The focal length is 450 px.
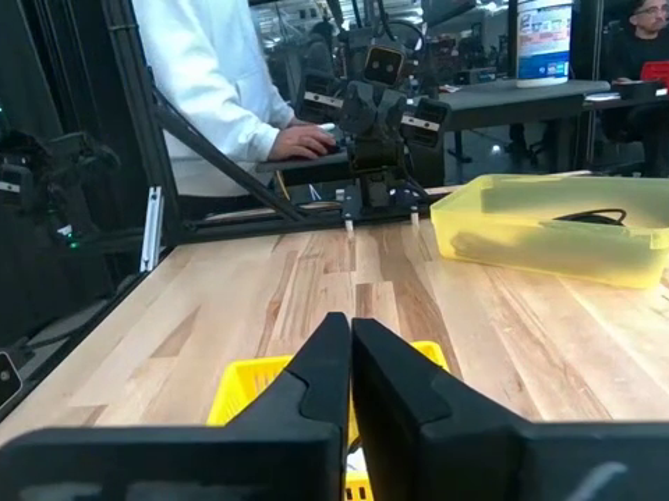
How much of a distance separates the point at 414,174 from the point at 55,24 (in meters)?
2.510

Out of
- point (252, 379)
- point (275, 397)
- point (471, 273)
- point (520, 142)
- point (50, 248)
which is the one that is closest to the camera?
point (275, 397)

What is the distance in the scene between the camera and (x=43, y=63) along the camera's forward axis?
2.404m

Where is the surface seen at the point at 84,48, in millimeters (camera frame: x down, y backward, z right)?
(-1168, -2515, -1442)

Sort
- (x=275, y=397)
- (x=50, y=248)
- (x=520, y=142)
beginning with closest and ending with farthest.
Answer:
(x=275, y=397) < (x=50, y=248) < (x=520, y=142)

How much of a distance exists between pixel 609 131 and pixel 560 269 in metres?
3.085

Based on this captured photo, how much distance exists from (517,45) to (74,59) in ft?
8.178

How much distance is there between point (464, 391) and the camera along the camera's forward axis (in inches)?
2.66

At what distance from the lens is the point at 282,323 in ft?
1.644

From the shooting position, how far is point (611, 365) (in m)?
0.376

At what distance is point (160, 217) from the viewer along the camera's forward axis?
76.5 centimetres

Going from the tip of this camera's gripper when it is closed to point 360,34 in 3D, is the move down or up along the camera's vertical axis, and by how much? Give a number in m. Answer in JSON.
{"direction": "up", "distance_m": 0.314}

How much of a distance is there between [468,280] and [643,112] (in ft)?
9.457

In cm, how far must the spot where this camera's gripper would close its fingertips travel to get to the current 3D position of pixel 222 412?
22.9

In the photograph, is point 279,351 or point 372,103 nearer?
point 279,351

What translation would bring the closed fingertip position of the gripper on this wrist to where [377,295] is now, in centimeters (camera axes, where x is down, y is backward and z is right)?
(3.4, -42.7, 4.5)

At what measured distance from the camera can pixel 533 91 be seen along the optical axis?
1.067 metres

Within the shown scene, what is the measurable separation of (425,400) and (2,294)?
284.0cm

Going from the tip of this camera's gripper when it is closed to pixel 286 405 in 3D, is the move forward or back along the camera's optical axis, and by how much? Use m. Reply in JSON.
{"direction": "back", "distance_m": 0.047}

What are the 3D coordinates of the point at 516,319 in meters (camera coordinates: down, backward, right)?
(0.069, -0.457, 0.179)

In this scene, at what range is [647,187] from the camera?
0.599 meters

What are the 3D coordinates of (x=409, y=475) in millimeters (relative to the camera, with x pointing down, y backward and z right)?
(32, -63, 10)

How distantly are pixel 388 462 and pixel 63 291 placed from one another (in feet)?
9.046

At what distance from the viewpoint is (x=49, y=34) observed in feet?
7.968

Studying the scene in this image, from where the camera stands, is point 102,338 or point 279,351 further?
point 102,338

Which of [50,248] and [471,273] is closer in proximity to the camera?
[471,273]

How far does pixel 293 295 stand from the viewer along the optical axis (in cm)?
56.6
